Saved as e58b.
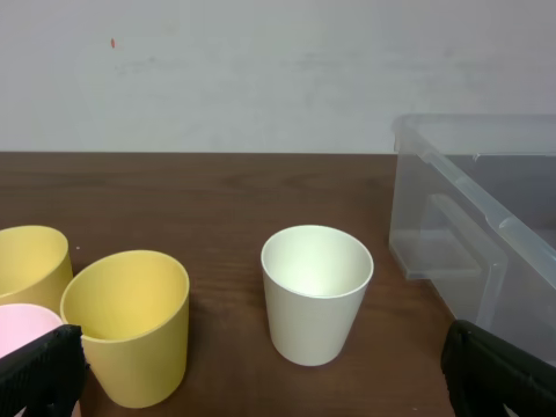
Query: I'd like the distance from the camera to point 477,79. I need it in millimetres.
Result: 566 mm.
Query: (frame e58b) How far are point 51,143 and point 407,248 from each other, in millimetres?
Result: 572 mm.
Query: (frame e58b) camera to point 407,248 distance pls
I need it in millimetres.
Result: 374 mm.
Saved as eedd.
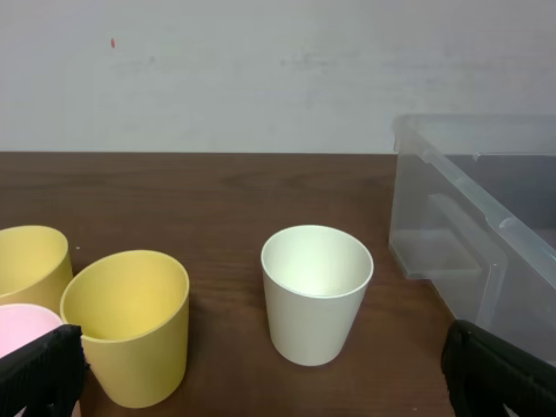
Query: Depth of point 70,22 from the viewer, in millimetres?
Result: 508 mm.
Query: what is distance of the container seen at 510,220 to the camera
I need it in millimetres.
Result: 218 mm.
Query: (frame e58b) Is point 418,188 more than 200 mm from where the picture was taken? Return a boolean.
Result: True
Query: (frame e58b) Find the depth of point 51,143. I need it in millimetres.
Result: 602 mm.
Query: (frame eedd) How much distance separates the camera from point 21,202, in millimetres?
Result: 465 mm.
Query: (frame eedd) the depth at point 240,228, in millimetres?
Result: 430 mm.
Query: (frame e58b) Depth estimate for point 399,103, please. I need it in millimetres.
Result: 582 mm.
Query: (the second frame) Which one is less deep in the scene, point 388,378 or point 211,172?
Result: Point 388,378.
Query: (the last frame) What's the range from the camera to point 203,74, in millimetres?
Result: 552 mm.
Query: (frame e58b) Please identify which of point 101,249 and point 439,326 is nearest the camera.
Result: Point 439,326.
